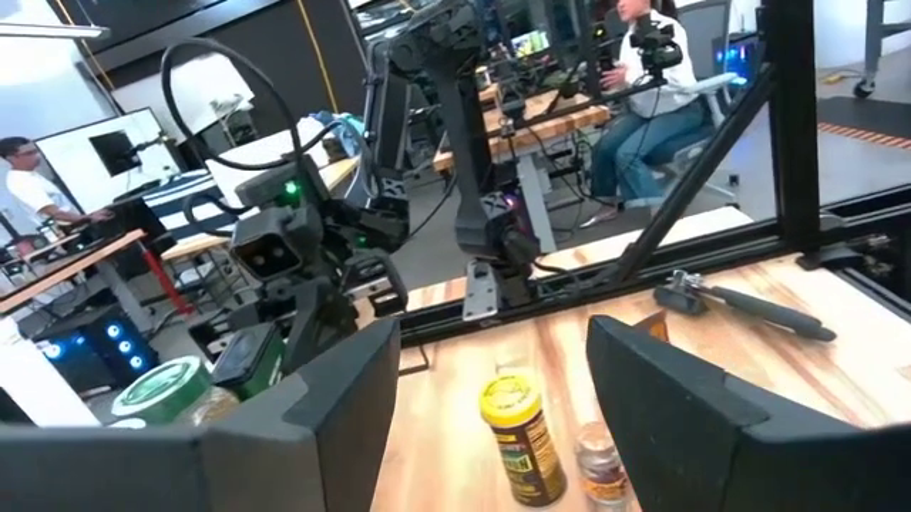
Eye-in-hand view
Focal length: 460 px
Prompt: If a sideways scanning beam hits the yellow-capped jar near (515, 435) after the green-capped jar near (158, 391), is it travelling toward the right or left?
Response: Right.

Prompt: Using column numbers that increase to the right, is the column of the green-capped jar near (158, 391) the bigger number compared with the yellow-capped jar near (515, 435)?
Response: No.

